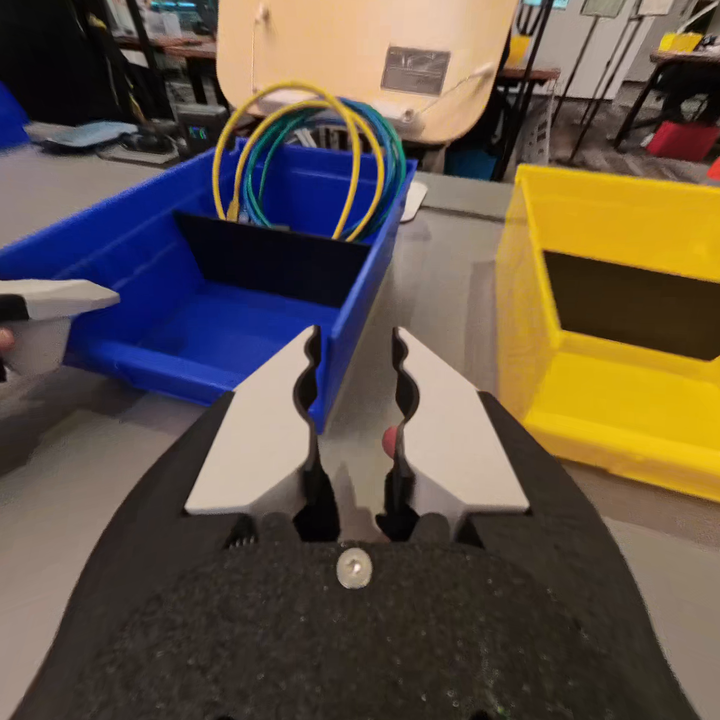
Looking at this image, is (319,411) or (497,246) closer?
(319,411)

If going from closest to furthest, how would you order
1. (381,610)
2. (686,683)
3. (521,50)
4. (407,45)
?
1. (381,610)
2. (686,683)
3. (407,45)
4. (521,50)

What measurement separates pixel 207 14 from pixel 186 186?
13.677 feet

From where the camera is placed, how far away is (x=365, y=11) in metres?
0.333

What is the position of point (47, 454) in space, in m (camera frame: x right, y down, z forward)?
(-0.209, 0.063, 0.202)

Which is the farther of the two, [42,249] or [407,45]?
[407,45]

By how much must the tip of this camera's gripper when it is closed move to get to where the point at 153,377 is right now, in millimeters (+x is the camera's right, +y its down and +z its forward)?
(-132, 26, 42)

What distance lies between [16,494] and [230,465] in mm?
221

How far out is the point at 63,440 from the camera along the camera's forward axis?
0.209m

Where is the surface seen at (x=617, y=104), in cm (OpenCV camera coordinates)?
(393.8, -390.9, 461.4)

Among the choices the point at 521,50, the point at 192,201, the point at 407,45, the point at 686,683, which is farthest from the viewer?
the point at 521,50

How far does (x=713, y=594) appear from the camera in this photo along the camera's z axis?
0.541 feet

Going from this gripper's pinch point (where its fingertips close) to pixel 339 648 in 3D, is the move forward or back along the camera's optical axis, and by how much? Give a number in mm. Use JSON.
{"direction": "back", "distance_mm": 111}

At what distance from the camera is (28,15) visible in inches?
31.22

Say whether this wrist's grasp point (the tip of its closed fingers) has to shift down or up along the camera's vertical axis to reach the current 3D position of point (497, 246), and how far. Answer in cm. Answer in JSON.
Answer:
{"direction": "up", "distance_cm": 13.9}

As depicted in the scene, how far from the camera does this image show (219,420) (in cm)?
8.3

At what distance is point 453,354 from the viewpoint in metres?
0.277

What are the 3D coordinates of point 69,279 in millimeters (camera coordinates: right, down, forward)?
(-204, -56, 212)

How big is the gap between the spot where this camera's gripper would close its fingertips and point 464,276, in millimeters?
258

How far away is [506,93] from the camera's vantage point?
1.887 meters

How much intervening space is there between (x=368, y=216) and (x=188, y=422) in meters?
0.236

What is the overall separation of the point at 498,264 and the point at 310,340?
32.1 centimetres

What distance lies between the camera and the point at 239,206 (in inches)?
13.35

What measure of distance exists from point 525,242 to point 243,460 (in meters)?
0.253

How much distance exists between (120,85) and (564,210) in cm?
145.6

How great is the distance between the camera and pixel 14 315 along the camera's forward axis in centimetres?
16.5

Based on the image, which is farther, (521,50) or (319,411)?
(521,50)
